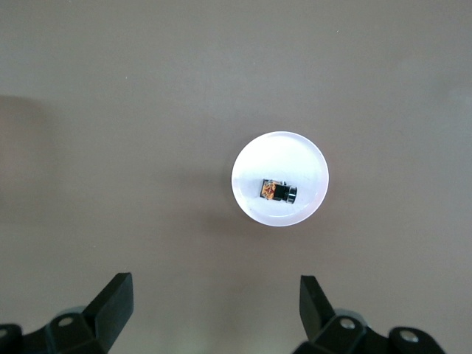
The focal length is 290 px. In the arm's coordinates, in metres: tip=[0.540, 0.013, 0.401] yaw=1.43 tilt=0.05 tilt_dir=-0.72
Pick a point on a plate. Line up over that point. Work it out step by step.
Plate: pixel (284, 156)
Going straight down, the gripper lands at: (235, 177)
Error right in the picture ~ 0.094 m
Error up in the picture ~ 0.039 m
Picture right, in the arm's axes = (cos(yaw), sin(yaw)) = (cos(1.43), sin(1.43)) = (0.140, 0.990)
Picture up, in the arm's axes = (-sin(yaw), cos(yaw)) = (-0.990, 0.140)
Move = error right * picture right + error up * picture up = 0.094 * (0.140, 0.990) + 0.039 * (-0.990, 0.140) = (-0.025, 0.099) m
Target = tip + move = (0.540, 0.013) + (-0.025, 0.099) = (0.515, 0.112) m
Length of the move = sqrt((-0.025)**2 + 0.099**2) = 0.102 m
Lined up before moving (within 0.02 m)? 0.102 >= 0.02, so no
